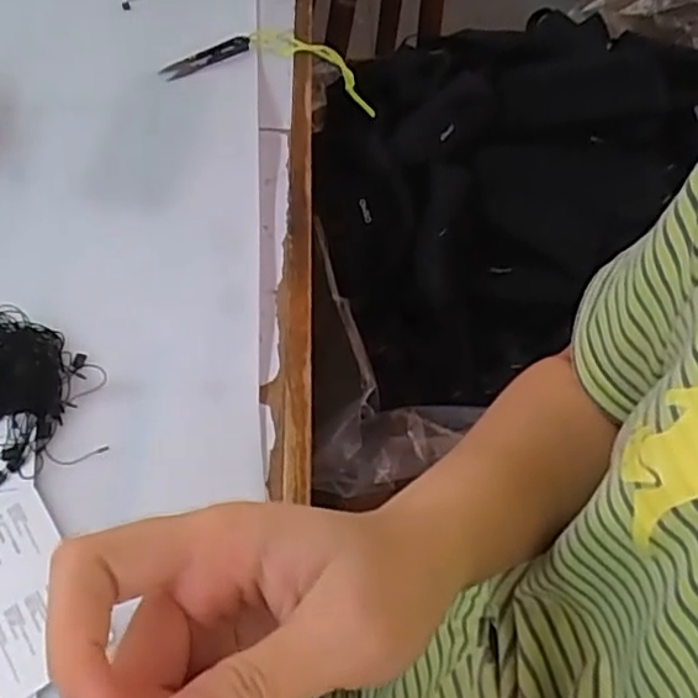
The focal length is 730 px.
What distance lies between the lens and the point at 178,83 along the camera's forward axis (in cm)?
62.6

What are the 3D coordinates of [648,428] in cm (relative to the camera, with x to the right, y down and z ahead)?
(10.2, 2.6, 26.6)

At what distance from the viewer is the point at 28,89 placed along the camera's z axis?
0.887 meters

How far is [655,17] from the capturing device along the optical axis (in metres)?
1.051

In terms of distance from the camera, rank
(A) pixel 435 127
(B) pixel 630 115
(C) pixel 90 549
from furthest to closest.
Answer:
(B) pixel 630 115 > (A) pixel 435 127 > (C) pixel 90 549

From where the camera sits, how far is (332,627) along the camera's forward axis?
191 millimetres

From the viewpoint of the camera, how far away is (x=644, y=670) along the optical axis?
273mm

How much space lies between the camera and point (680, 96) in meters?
0.960

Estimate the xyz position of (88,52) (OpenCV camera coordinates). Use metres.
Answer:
(-0.325, -0.370, 0.858)

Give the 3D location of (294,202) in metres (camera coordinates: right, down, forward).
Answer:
(-0.045, -0.120, 0.590)

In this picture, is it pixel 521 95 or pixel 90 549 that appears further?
pixel 521 95

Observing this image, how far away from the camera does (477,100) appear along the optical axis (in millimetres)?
843

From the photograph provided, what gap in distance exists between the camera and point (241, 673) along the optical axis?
180 millimetres

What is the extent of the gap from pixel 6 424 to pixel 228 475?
141mm

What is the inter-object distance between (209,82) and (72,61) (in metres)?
0.335

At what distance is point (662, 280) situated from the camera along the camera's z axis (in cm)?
31.3

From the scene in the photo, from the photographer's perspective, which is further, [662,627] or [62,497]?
[62,497]

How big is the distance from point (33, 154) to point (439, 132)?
18.09 inches

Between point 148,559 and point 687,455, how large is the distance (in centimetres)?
17.0

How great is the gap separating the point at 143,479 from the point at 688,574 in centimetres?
30.4

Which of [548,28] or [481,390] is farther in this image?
[548,28]

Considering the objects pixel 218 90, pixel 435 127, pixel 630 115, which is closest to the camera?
pixel 218 90

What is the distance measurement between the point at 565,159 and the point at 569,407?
1.961 ft
